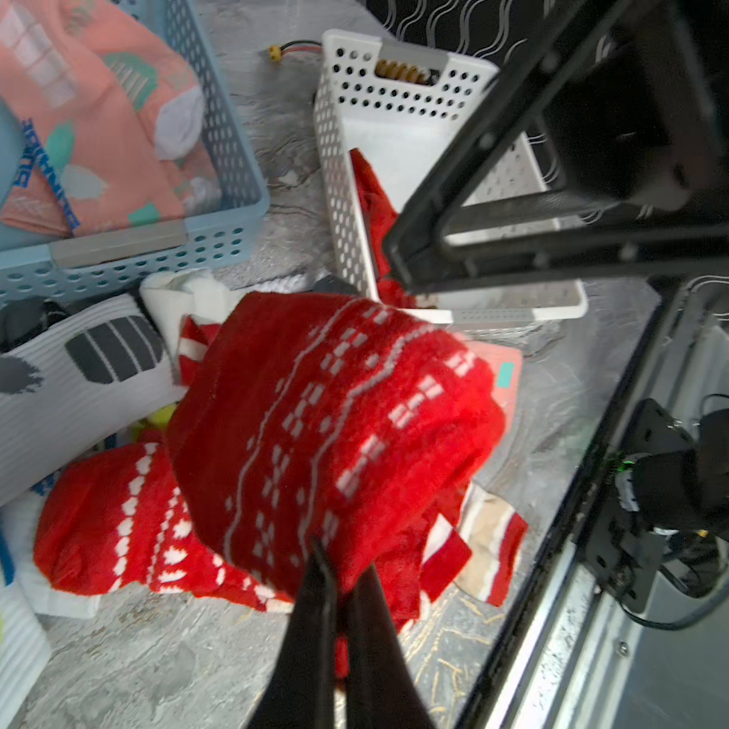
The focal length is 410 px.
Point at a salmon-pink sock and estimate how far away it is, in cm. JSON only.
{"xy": [47, 74], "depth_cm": 30.3}
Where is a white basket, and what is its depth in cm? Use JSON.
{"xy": [395, 119], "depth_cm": 48.8}
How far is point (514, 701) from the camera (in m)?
0.31
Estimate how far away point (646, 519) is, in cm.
37.4
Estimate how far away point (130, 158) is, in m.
0.30
